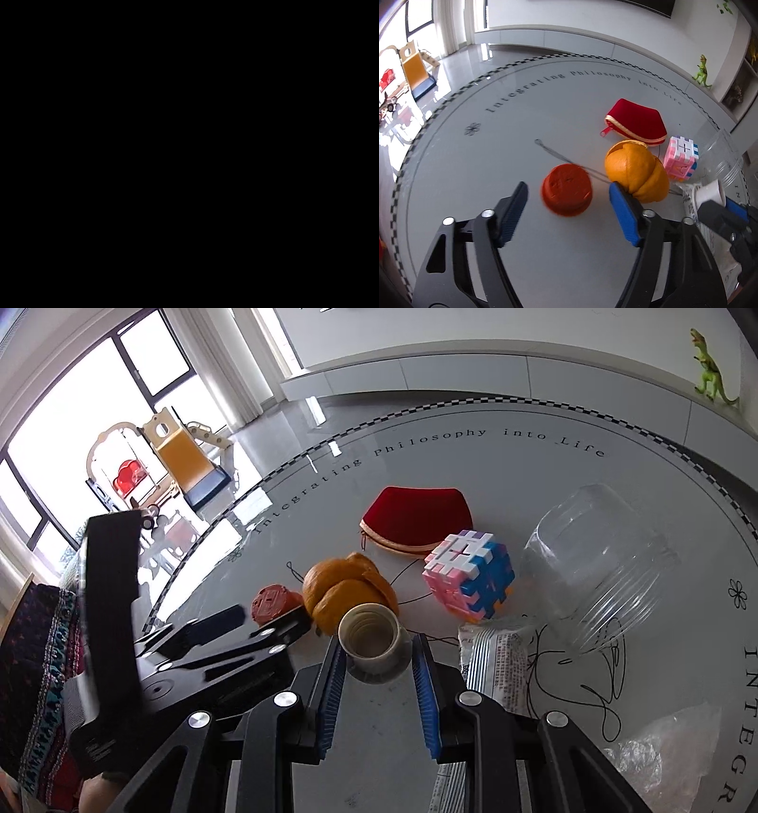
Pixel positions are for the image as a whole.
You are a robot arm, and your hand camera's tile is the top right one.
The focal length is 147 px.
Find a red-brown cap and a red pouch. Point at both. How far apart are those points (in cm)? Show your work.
Red-brown cap: at (566, 193), depth ≈ 10.5 cm
Red pouch: at (637, 123), depth ≈ 16.7 cm
Gap in the image plane ≈ 10.9 cm
Depth gap = 16.7 − 10.5 = 6.2 cm
Distance = √(gap in the image plane² + depth gap²) = √(10.9² + 6.2²) = 12.5 cm
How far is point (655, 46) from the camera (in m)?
0.841
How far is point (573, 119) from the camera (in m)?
0.194
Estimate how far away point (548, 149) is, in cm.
16.2
